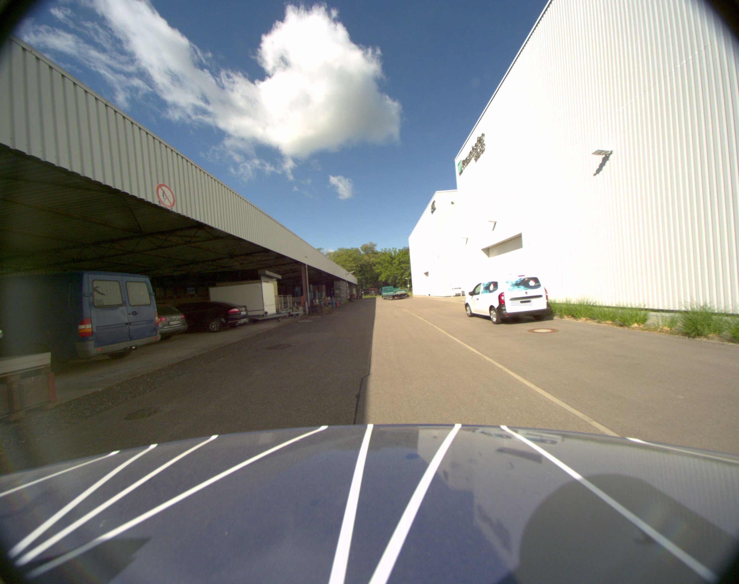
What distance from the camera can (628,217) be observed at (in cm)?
920

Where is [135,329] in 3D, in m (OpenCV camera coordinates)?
(-6.05, 0.88, 6.66)

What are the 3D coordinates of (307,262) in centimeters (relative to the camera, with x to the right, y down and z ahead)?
(-484, -250, 1989)

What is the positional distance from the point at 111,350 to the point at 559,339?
11334mm

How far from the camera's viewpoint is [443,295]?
36.1m

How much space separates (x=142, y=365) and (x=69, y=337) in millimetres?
1747

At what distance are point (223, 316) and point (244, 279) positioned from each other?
15.5 feet

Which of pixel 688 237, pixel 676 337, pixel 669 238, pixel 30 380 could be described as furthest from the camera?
pixel 669 238

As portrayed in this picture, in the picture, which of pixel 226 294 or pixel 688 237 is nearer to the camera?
pixel 688 237

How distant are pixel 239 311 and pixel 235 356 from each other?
5602mm

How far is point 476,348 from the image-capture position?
23.5 feet

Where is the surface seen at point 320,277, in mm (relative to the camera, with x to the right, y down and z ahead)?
(-9700, -3409, 49966)

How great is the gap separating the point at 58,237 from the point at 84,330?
9.69m

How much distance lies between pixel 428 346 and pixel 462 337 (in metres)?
1.80

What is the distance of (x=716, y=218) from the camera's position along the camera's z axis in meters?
6.84

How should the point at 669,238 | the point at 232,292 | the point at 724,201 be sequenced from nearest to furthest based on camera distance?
the point at 724,201 → the point at 669,238 → the point at 232,292

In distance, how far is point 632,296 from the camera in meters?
9.25

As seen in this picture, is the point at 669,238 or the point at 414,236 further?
the point at 414,236

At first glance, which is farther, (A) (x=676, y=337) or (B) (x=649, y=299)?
(B) (x=649, y=299)

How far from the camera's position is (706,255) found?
7.11 meters

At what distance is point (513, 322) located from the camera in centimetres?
1060

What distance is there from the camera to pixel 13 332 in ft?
17.9

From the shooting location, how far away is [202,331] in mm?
11800
